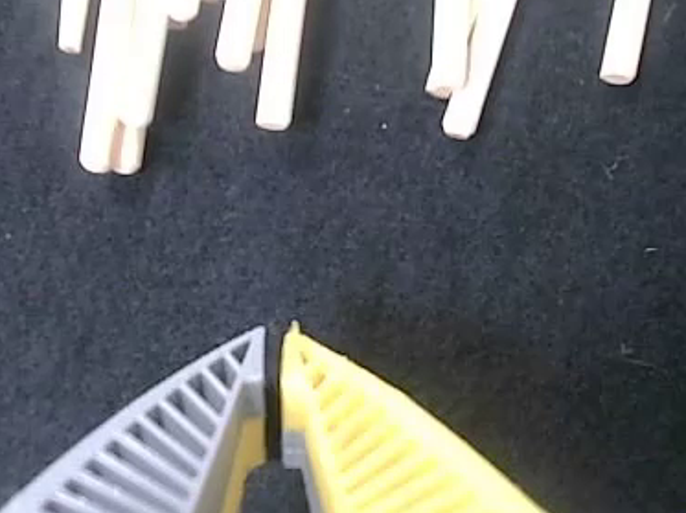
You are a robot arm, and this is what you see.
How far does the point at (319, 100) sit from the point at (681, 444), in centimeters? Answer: 8.4 centimeters
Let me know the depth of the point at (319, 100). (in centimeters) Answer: 15.0 centimeters
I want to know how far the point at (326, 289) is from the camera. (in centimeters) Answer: 14.6 centimeters
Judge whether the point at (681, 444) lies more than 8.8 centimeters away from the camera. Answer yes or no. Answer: Yes
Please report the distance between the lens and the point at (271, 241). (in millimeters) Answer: 148 millimeters
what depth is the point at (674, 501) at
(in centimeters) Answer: 14.1 centimeters
